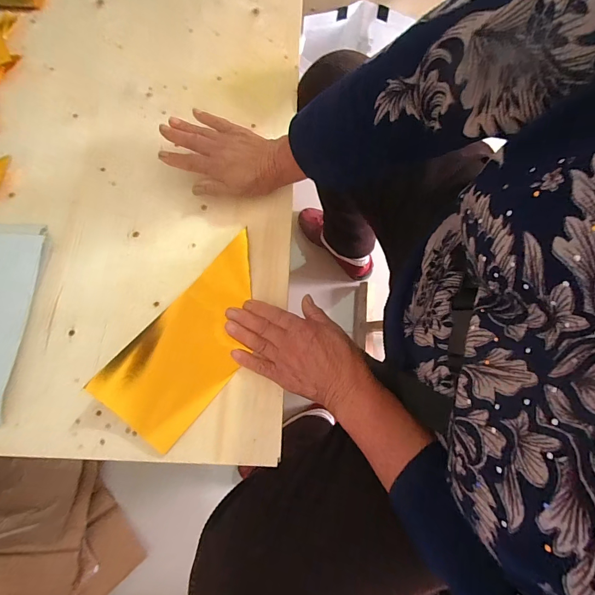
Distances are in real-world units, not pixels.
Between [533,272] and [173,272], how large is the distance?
0.369 meters

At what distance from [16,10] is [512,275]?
0.813 m

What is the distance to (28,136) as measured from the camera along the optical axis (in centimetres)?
45.9

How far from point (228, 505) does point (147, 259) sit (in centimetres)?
30.0

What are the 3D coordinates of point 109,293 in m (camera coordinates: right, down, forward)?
(-0.228, -0.007, 0.414)

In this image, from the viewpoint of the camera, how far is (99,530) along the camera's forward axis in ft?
2.386

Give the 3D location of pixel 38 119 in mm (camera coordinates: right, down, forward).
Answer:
(-370, -257, 473)

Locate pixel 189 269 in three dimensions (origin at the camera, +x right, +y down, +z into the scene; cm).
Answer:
(-13.3, -3.7, 41.9)

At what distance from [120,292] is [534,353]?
41.7cm

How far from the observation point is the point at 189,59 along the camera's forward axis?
1.630ft

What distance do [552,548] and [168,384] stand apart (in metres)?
0.337

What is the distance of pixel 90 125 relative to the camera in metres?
0.471

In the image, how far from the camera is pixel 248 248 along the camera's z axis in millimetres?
420

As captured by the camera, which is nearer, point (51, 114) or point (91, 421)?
point (91, 421)

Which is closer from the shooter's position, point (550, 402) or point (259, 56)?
point (550, 402)

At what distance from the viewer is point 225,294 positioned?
40.3 centimetres

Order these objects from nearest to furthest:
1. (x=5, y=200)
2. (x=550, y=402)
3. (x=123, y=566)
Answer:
(x=550, y=402) < (x=5, y=200) < (x=123, y=566)

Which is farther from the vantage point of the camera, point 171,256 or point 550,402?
point 171,256

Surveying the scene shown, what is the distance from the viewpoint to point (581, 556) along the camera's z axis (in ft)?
0.508

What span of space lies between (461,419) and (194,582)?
0.989 ft

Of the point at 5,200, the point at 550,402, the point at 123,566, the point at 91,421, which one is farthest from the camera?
the point at 123,566

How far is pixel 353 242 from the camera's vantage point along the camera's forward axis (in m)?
0.696

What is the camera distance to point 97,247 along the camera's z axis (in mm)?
425
